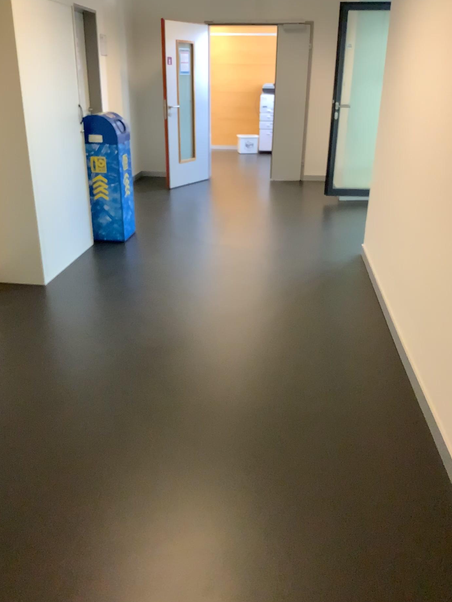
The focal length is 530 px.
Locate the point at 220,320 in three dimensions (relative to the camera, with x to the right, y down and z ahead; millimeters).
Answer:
(-33, 120, 3251)

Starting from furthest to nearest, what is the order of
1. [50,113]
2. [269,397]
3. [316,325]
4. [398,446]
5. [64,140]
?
1. [64,140]
2. [50,113]
3. [316,325]
4. [269,397]
5. [398,446]

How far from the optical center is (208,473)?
6.62 ft

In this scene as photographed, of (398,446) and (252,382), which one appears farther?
(252,382)

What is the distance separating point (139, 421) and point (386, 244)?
80.9 inches

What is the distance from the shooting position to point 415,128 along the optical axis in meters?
2.76

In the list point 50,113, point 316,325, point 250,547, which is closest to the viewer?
point 250,547

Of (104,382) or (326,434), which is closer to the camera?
(326,434)

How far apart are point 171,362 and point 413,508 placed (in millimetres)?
1369

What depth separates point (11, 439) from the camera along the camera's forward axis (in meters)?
2.19

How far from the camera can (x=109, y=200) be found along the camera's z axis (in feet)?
14.9

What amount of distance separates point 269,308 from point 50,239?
1643 mm

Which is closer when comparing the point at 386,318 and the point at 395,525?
the point at 395,525

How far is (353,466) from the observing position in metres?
2.07

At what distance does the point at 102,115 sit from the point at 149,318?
7.12ft

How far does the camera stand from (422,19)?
2798 millimetres

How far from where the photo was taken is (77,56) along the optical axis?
419cm

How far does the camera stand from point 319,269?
13.4ft

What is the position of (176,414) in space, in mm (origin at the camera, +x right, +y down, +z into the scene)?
(-220, 500, 2366)

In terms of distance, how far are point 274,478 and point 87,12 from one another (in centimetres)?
413

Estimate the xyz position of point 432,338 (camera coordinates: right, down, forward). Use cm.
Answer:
(91, 16, 236)

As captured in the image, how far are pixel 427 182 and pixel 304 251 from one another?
1942mm

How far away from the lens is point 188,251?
446 cm
